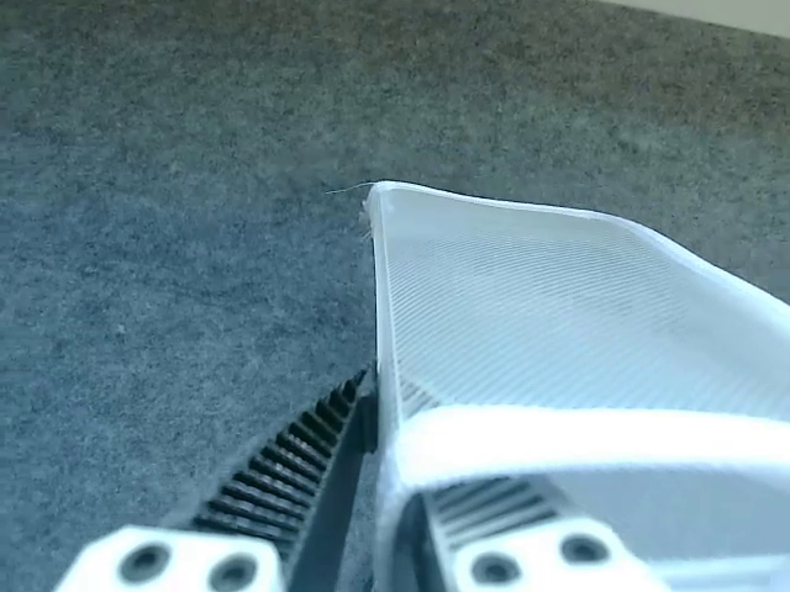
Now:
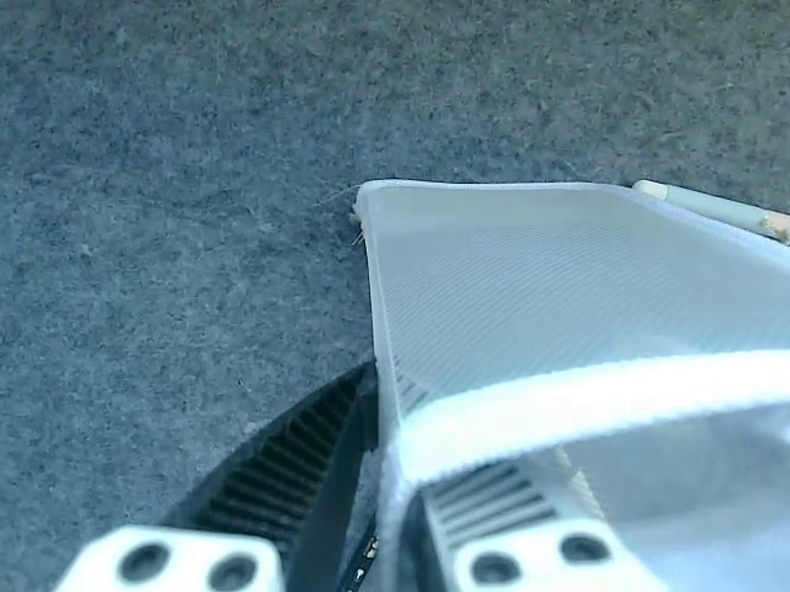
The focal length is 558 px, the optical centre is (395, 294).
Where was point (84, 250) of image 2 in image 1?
[120, 330]
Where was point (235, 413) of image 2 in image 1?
hidden
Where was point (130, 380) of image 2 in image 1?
[145, 446]
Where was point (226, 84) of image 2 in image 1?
[254, 204]
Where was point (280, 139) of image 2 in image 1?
[296, 244]
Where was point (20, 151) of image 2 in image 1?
[77, 250]
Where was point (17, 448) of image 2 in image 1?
[26, 511]
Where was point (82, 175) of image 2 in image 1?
[126, 269]
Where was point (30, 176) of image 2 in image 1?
[82, 270]
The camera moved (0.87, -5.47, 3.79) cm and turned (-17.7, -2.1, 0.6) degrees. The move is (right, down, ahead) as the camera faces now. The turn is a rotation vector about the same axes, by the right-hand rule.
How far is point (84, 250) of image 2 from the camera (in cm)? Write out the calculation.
Same point in image 1: (120, 330)
Lens distortion: small
Corrected for the turn = (120, 330) rotated by (17.7, 2.1, -0.6) degrees = (137, 159)
Shift in y = 159 - 250 = -91 px
Pixels from centre = 159 - 294 = -135 px
Depth = (focal length * move down - pixels from centre * move ahead) / shift = (558 * (-5.47) - (-135) * 3.79) / (-91) = (-3052.26 - (-511.65)) / (-91) = -2540.61 / (-91) = 27.9 cm
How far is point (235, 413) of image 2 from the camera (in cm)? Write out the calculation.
Same point in image 1: hidden, so can't triangulate
Depth ~ 27.2 cm
